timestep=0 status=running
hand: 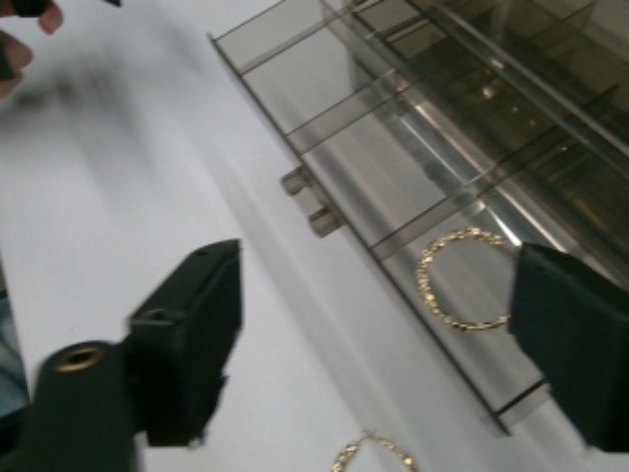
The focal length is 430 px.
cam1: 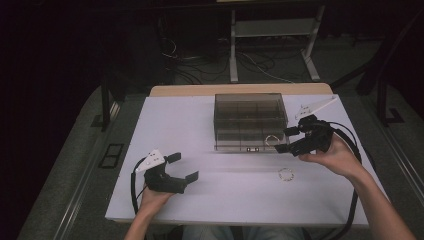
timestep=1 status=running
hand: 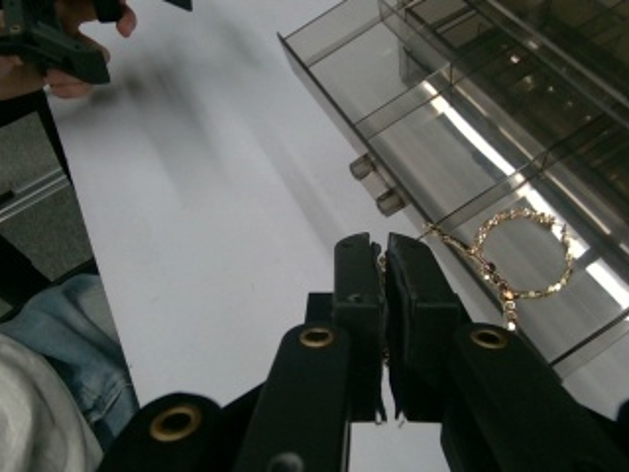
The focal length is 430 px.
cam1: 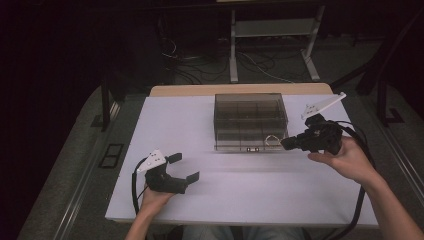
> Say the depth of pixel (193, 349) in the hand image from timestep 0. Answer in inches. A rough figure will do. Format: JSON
{"answer_in": 3}
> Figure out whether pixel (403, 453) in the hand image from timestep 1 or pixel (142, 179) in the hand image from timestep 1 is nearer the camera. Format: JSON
{"answer": "pixel (403, 453) in the hand image from timestep 1"}
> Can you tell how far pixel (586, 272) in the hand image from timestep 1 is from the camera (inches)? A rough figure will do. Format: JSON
{"answer_in": 10}
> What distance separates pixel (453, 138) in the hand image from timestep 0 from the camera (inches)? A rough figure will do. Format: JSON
{"answer_in": 11}
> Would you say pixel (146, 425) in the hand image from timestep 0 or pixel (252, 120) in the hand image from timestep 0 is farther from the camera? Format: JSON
{"answer": "pixel (252, 120) in the hand image from timestep 0"}
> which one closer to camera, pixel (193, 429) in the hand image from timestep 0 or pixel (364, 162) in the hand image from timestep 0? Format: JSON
{"answer": "pixel (193, 429) in the hand image from timestep 0"}
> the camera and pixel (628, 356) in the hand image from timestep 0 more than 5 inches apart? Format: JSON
{"answer": false}
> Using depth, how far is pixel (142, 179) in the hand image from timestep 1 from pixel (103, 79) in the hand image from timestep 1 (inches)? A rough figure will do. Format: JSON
{"answer_in": 4}
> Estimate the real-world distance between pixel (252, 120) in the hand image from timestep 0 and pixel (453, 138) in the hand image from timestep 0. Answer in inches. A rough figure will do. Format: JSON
{"answer_in": 6}
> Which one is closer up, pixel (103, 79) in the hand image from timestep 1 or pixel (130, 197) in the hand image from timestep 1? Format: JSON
{"answer": "pixel (103, 79) in the hand image from timestep 1"}
